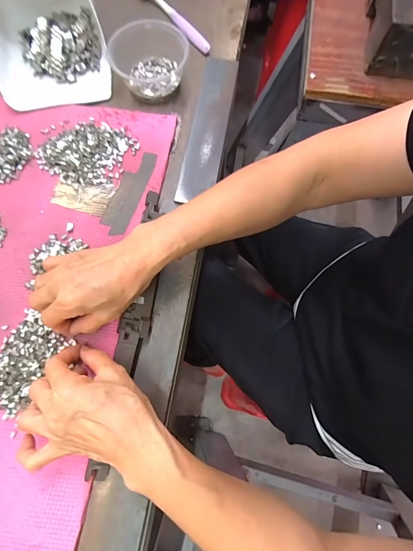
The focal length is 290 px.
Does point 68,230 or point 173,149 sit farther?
point 173,149

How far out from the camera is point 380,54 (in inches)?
17.84

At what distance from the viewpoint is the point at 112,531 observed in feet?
0.935

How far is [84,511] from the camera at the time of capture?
11.10 inches

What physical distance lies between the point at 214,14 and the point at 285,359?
1.816ft

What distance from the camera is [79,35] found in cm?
42.5

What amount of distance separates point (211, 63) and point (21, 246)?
0.380 meters

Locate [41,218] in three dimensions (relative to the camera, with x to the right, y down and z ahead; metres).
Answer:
(-0.207, -0.071, 0.366)

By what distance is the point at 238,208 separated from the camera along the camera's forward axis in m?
0.295

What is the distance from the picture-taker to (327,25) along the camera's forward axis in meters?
0.511

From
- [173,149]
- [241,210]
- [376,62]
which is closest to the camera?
[241,210]

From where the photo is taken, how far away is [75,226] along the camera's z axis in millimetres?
362

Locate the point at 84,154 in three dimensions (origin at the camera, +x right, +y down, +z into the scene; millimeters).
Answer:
(-158, -157, 378)

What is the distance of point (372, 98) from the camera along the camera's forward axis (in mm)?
476

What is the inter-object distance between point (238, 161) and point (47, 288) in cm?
93.4

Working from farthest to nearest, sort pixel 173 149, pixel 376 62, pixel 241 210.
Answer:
1. pixel 376 62
2. pixel 173 149
3. pixel 241 210

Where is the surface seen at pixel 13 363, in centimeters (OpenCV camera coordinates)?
(-20.5, 9.3, 31.0)

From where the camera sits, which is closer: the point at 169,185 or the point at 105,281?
the point at 105,281

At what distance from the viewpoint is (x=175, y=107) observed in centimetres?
42.8

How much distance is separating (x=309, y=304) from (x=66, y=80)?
0.488 metres

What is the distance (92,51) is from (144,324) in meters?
0.413

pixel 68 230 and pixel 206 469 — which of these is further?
pixel 68 230

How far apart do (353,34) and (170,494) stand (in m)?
0.707
